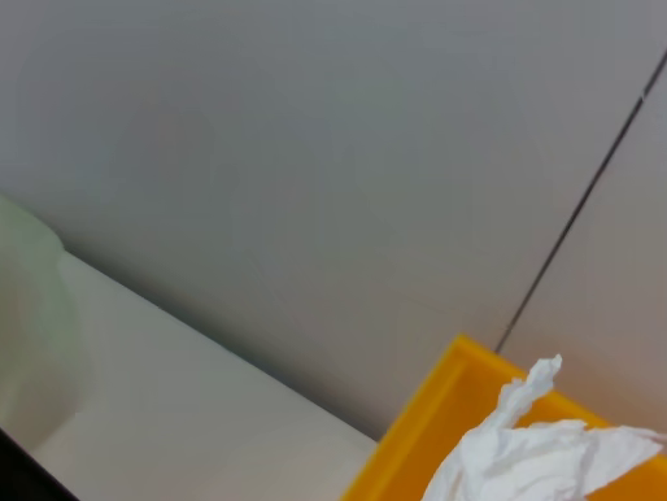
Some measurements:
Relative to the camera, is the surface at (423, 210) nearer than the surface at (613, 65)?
No.
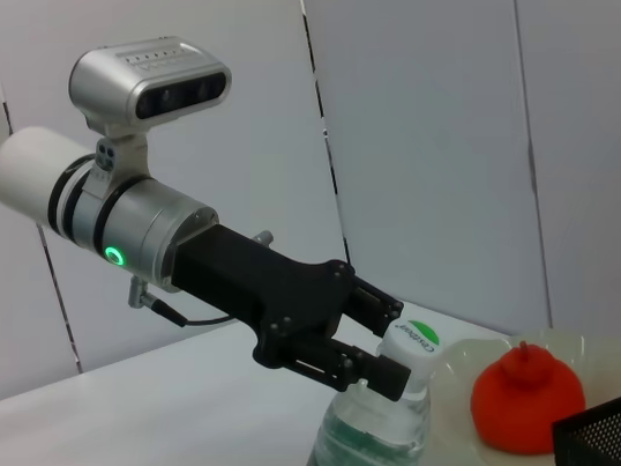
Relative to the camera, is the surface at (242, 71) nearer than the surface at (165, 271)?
No.
